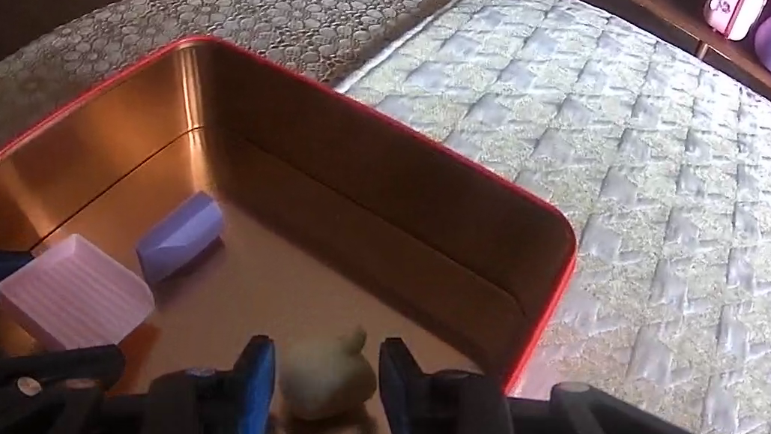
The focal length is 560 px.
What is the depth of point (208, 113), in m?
0.259
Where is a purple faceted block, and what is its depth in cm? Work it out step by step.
Position in the image: (179, 235)
Opposite edges: (141, 271), (220, 207)
Size in the image = sqrt((220 - 141)**2 + (271 - 207)**2) = 102 px
Real size ~ 3.9 cm
Distance = focal length * real size / size in the image = 560 * 3.9 / 102 = 21.4 cm
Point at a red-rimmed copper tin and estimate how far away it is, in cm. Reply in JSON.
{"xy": [556, 231], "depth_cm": 17.4}
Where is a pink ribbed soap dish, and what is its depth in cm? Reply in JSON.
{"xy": [76, 300], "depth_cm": 17.4}
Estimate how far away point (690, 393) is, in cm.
19.9
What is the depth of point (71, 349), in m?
0.148
